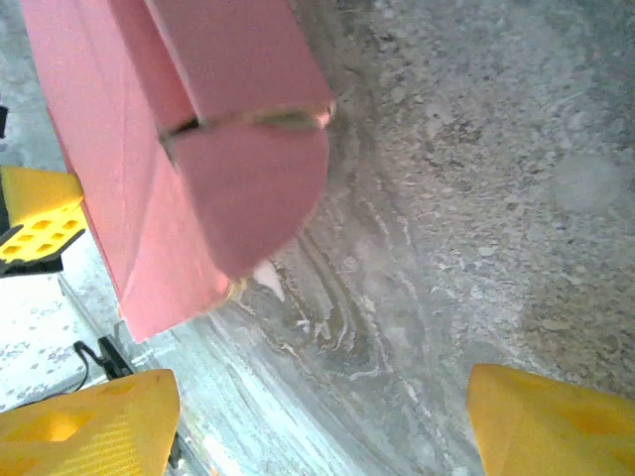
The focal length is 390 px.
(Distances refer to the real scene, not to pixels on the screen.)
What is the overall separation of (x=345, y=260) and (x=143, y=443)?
0.264 ft

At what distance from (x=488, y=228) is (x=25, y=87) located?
0.464 m

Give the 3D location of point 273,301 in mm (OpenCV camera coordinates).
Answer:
(-21, 29, 180)

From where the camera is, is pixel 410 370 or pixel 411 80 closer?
pixel 411 80

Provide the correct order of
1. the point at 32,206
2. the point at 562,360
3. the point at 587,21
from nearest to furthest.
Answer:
the point at 587,21 < the point at 562,360 < the point at 32,206

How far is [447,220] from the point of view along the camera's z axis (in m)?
0.102

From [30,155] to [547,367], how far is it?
0.581m

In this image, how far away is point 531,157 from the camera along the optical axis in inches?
3.26

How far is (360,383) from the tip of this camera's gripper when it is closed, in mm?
65

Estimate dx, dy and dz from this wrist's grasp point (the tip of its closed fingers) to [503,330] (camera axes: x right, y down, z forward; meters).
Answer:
(0.047, -0.011, 0.008)

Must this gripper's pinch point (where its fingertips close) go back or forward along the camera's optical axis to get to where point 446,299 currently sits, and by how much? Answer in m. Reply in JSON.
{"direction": "forward", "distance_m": 0.017}

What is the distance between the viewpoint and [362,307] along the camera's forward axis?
5.40 inches

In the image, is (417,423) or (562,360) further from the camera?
(417,423)

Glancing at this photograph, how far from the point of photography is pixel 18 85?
0.398 metres

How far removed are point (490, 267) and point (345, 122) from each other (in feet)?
0.189

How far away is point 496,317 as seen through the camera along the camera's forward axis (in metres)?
0.101

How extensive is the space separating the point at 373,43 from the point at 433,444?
13.1 cm

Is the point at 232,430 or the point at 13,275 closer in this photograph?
the point at 13,275

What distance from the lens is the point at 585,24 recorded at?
69 millimetres

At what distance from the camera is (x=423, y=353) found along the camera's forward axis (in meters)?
0.124

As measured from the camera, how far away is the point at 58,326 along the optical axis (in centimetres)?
70.8

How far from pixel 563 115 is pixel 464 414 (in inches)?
3.58

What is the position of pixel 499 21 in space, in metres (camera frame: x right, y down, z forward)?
(0.037, -0.044, 0.078)

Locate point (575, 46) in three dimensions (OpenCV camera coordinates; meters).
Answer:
(0.048, -0.036, 0.071)

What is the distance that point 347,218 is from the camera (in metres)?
0.128

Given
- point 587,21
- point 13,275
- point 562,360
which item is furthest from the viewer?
point 13,275

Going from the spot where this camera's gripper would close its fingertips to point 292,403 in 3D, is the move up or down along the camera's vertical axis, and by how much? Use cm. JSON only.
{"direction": "down", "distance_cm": 5.0}
